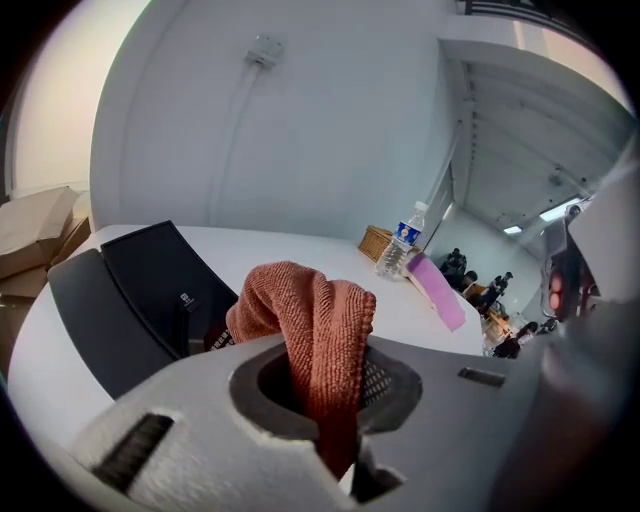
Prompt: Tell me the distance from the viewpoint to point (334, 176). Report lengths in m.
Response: Maybe 0.565 meters.

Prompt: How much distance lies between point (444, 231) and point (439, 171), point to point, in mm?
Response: Around 3073 millimeters.

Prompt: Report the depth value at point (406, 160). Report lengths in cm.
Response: Maybe 79.6 centimeters.

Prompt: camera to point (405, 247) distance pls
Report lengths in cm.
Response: Approximately 36.1 centimeters.

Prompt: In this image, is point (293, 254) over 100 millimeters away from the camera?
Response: yes

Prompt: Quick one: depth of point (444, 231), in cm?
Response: Maybe 347.7 centimeters.

